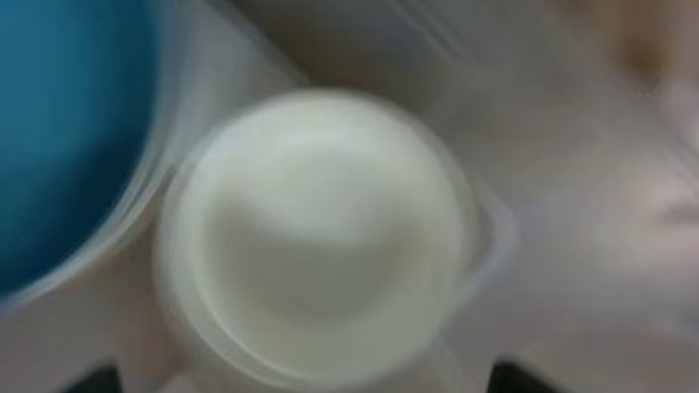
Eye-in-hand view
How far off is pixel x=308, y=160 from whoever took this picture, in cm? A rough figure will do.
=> About 25 centimetres.
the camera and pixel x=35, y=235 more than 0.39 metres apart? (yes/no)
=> No.
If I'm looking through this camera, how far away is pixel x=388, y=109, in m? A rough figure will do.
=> About 0.26 metres.
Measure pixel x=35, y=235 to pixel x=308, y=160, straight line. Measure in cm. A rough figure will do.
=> About 13 centimetres.
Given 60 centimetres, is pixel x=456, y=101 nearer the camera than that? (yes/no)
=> Yes.
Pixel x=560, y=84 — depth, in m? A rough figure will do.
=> About 0.27 metres.
